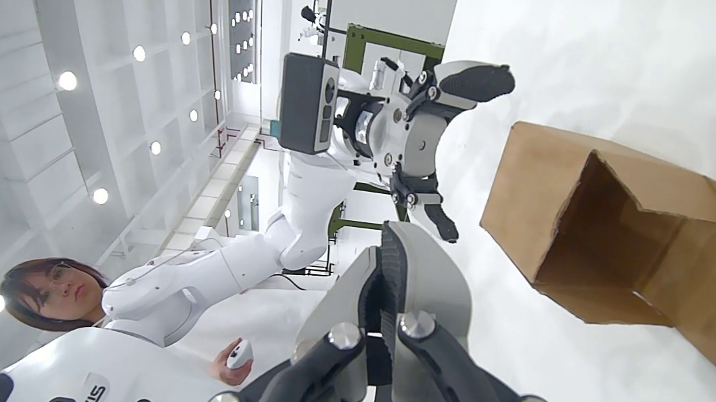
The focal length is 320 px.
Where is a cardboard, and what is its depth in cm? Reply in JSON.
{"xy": [620, 234], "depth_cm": 21.6}
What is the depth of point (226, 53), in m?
5.704
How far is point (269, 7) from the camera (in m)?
5.328
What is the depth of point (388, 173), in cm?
29.7
